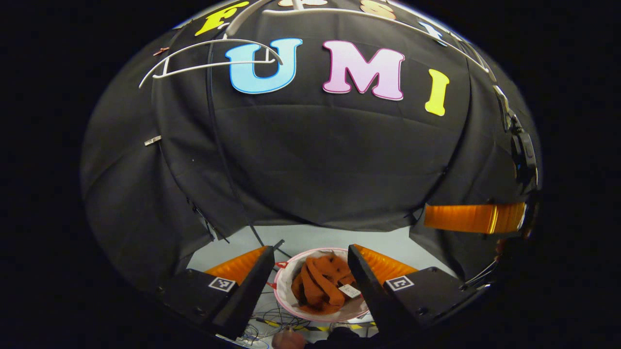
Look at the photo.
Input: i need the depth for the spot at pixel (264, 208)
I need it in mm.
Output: 986 millimetres
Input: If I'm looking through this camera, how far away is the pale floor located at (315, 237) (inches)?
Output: 36.3 inches
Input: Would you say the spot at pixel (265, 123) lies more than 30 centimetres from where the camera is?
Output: yep
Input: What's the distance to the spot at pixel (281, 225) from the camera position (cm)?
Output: 103.6 centimetres
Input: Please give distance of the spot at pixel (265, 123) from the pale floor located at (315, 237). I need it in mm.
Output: 798 millimetres
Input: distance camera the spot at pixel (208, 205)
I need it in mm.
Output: 935 millimetres
